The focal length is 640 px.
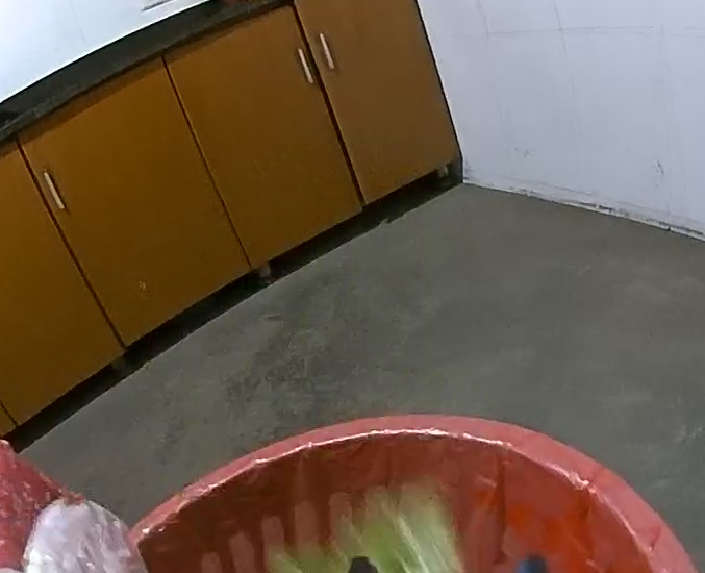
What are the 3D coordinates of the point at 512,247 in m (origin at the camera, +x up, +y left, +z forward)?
(0.101, -0.385, 1.526)

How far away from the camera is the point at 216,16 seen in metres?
1.551

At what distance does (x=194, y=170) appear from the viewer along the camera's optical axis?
1.631 m

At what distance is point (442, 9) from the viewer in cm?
169.2

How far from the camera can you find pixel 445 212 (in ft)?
6.124

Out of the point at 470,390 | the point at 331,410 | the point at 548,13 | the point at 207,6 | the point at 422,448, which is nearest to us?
the point at 422,448

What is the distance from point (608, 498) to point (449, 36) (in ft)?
5.655

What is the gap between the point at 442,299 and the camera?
55.59 inches

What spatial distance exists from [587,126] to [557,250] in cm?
31.6

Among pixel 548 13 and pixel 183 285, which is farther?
pixel 183 285

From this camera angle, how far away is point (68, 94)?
143.3 centimetres

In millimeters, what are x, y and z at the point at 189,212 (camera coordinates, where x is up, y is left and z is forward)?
(207, 432, 1655)

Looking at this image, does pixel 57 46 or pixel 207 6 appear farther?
pixel 207 6

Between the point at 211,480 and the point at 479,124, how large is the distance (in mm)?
1672

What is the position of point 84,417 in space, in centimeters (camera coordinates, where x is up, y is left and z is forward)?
(-31.1, 71.9, 157.2)

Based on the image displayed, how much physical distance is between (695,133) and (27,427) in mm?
1814

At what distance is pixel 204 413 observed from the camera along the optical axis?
1.354m

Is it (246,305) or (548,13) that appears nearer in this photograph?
(548,13)

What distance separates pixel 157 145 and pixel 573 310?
1.085 metres

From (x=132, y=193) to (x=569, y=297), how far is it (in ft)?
3.562

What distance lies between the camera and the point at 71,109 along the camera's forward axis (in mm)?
1449

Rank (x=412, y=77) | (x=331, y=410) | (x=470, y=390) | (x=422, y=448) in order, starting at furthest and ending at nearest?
(x=412, y=77), (x=331, y=410), (x=470, y=390), (x=422, y=448)

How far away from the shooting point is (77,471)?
135.2cm
